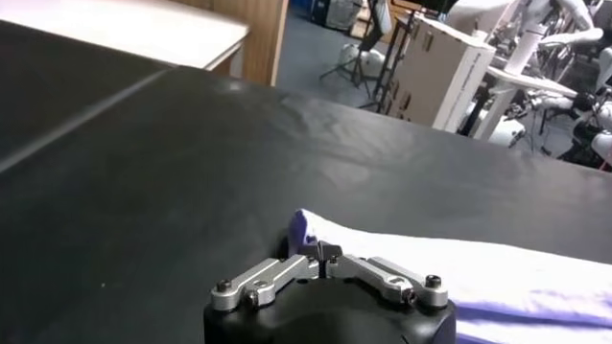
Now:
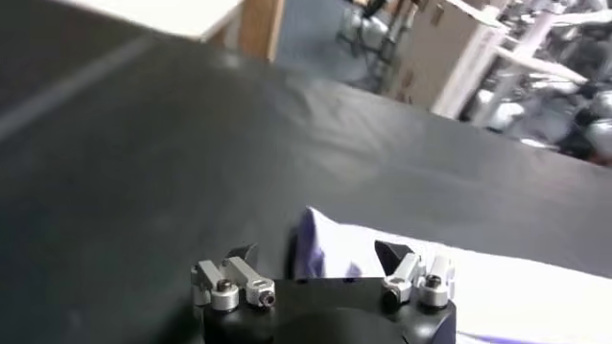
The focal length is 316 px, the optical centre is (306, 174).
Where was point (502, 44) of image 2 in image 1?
[492, 64]
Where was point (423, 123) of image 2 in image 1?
[415, 134]
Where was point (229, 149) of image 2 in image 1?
[232, 159]
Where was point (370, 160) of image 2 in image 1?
[364, 167]
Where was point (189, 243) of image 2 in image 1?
[196, 236]
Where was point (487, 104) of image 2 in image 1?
[485, 121]
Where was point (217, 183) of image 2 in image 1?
[221, 187]
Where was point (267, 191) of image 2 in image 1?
[267, 193]
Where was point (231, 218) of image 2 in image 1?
[234, 216]
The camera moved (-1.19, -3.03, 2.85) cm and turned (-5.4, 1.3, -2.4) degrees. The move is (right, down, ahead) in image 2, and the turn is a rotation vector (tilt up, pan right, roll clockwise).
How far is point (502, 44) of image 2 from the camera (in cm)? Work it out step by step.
Match in image 1: (492, 64)
Lens distortion: small
Without the rotation = (492, 64) rotated by (5.4, -1.3, 2.4) degrees = (494, 39)
Disparity in x = 494 - 502 = -8 px, too small to triangulate
Estimated depth ~ 128.2 cm
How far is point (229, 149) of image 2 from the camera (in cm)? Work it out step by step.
Match in image 1: (232, 159)
Lens distortion: small
Without the rotation = (232, 159) rotated by (5.4, -1.3, 2.4) degrees = (225, 125)
Disparity in y = 125 - 149 = -24 px
Pixels from centre = 125 - 174 = -49 px
Depth = (focal length * move down - pixels from centre * move ahead) / disparity = (316 * (-3.03) - (-49) * 2.85) / (-24) = (-957.48 - (-139.65)) / (-24) = -817.83 / (-24) = 34.1 cm
